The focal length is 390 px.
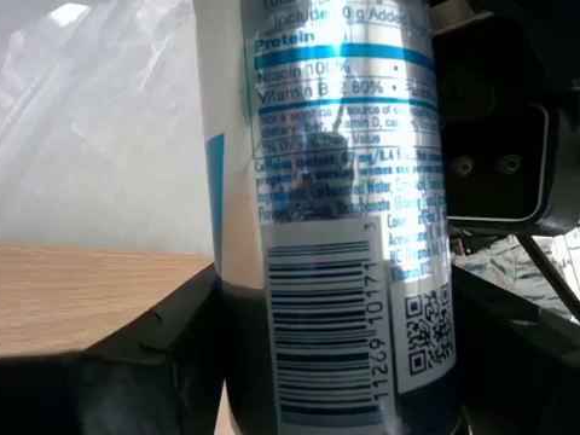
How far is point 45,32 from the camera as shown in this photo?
10.38 inches

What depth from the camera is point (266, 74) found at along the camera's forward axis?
6.9cm

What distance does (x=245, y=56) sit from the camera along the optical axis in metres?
0.070

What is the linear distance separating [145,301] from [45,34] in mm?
194

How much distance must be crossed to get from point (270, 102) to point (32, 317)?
18.2 centimetres

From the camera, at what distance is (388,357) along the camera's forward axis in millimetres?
68

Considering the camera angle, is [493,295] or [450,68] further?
[450,68]

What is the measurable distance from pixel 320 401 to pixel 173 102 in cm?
35.8

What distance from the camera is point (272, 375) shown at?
0.071 meters

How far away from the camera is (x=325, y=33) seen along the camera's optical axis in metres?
0.067

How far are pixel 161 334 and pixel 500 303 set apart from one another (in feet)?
0.206

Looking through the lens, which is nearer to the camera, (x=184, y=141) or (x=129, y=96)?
(x=129, y=96)

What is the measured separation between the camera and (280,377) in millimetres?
70

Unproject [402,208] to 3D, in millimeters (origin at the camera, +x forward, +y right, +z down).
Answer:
(70, 20, -2)

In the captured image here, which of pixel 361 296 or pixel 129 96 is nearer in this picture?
pixel 361 296

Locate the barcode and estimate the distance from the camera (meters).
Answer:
[320,351], 0.068 meters

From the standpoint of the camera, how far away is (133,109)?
12.87 inches

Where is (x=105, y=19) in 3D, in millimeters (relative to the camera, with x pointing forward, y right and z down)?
(313, -149, -160)
